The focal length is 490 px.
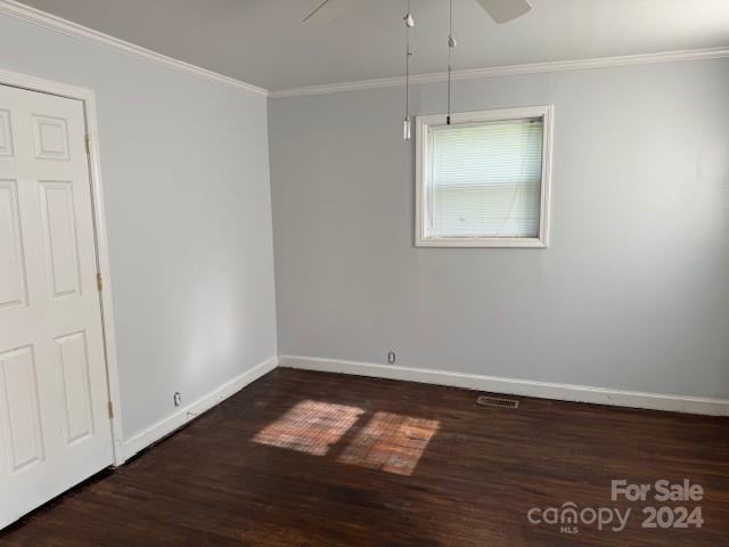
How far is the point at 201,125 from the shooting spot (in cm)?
362

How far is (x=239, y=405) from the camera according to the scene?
3.86 meters

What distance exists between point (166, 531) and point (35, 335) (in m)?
1.19

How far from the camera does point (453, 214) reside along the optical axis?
13.1ft

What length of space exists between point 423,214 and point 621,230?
4.84ft

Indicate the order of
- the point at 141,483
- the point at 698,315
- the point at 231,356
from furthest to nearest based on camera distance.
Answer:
the point at 231,356 > the point at 698,315 > the point at 141,483

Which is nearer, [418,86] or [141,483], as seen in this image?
[141,483]

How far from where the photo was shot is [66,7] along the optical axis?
2373 mm

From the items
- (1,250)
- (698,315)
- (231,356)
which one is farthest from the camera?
(231,356)

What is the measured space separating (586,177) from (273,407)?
9.59 ft

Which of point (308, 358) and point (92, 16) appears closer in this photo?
point (92, 16)

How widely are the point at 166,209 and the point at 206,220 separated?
1.38ft

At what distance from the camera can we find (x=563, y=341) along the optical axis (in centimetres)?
380

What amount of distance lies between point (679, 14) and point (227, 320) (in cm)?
360

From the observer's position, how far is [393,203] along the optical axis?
4.13m

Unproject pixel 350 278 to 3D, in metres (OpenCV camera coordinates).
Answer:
(-0.13, 0.05, 4.36)

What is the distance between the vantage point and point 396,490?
8.78 ft

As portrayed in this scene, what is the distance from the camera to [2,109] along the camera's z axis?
2305mm

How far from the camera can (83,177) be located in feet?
8.94

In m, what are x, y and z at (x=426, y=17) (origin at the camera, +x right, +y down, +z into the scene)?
(0.33, -1.35, 2.59)

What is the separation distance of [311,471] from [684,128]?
3.34 metres

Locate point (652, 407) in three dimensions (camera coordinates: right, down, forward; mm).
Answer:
(2138, 995, 3633)

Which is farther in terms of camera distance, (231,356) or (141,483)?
(231,356)
